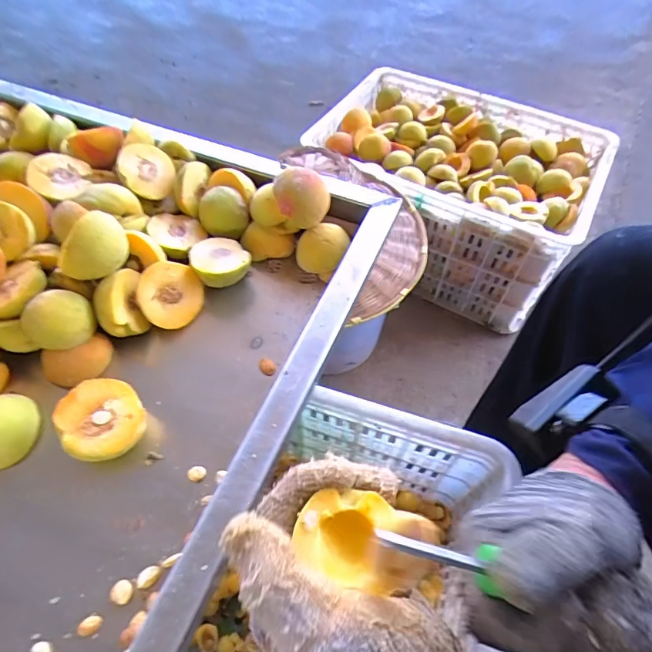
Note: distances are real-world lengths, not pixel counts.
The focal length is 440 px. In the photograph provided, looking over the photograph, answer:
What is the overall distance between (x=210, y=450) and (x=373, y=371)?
55.3 cm

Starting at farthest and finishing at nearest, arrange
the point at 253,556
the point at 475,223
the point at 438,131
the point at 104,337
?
1. the point at 438,131
2. the point at 475,223
3. the point at 104,337
4. the point at 253,556

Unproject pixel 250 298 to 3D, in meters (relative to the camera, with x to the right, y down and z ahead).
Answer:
(-0.080, -0.029, 0.463)

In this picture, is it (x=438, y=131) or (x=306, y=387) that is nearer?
(x=306, y=387)

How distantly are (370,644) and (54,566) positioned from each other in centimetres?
25.8

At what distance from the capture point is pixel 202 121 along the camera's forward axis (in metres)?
1.34

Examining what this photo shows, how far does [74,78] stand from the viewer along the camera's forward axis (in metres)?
1.41

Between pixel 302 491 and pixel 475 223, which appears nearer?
pixel 302 491

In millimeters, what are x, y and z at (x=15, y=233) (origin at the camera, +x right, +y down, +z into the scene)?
(-282, -84, 398)

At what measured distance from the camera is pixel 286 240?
1.550 ft

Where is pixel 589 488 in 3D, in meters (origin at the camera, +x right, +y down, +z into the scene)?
(0.148, 0.091, 0.246)

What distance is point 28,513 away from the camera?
1.103ft

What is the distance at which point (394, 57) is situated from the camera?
70.82 inches

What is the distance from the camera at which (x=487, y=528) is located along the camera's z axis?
244 mm

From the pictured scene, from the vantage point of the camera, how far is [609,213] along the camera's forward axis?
1.21 meters

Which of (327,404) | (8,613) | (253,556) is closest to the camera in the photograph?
(253,556)

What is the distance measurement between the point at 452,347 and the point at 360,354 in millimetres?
212

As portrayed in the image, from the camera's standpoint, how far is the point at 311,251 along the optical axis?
45.9 centimetres

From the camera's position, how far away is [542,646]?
20.0 cm

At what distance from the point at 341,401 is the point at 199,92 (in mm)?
1218

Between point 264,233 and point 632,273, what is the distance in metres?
0.35

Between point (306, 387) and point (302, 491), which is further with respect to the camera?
point (306, 387)

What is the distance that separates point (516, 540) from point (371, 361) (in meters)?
0.69
